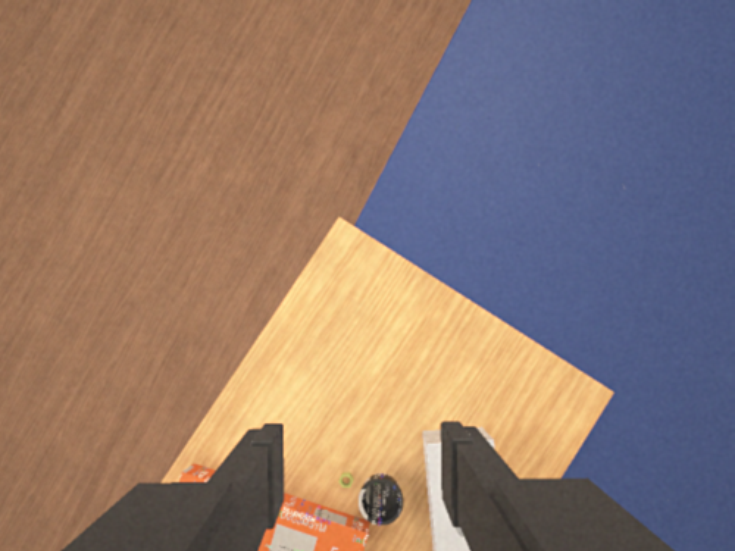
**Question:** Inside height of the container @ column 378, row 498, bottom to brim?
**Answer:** Approximately 20 millimeters.

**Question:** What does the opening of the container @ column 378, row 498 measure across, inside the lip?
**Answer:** Approximately 36 millimeters.

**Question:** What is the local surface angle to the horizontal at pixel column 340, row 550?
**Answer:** Approximately 0°.

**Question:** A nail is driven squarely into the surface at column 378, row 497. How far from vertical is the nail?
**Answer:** Approximately 0°.

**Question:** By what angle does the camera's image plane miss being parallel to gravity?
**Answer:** Approximately 83°.

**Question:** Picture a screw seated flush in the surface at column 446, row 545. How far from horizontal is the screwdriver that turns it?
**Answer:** Approximately 90°.

